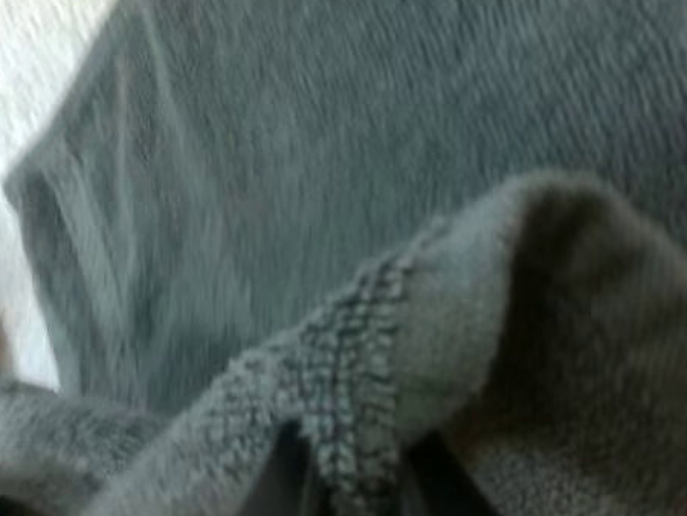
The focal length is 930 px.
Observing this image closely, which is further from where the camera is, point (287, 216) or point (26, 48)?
point (26, 48)

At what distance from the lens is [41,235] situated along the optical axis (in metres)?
0.341

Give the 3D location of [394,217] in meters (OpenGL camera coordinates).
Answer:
(0.012, 0.009, -0.212)

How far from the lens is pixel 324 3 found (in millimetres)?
219

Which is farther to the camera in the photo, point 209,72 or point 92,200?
point 92,200

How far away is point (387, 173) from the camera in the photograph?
0.214 metres

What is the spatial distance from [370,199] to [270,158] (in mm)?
39

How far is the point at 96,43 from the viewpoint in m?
0.284

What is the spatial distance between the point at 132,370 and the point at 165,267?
0.155ft

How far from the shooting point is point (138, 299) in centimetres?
30.9

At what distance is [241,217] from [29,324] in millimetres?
146

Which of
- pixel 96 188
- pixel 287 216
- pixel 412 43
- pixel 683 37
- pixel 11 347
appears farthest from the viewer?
pixel 11 347

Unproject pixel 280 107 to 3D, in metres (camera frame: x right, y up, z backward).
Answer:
(-0.016, 0.039, -0.241)

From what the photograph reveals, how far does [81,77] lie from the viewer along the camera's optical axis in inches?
11.62

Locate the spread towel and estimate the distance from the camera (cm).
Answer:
[222, 168], 26.1 cm

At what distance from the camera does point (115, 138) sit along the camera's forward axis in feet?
0.943

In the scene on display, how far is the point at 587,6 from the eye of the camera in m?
0.164
